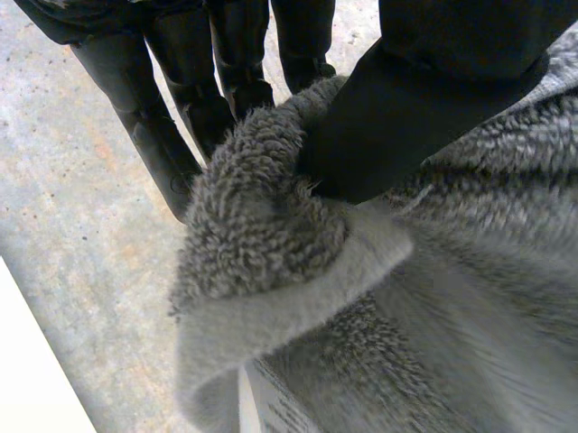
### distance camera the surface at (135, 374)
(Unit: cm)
58.6 cm.

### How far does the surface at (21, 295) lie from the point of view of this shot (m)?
0.573 m.

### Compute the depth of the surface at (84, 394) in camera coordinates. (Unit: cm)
57.3 cm.

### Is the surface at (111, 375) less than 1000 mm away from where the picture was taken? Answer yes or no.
Yes.

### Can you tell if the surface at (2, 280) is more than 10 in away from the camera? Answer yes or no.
Yes.

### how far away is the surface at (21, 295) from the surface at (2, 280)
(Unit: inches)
1.4 in.

